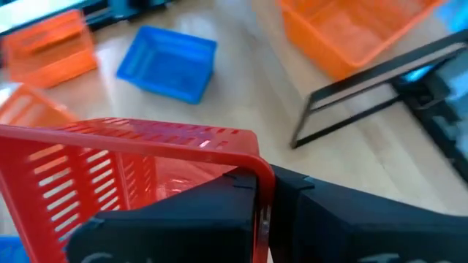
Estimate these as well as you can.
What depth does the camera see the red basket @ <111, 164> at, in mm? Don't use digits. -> one hundred fifty-eight millimetres
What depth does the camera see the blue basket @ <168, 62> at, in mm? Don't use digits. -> four hundred eighty millimetres
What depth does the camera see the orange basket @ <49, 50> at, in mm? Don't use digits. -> five hundred nineteen millimetres
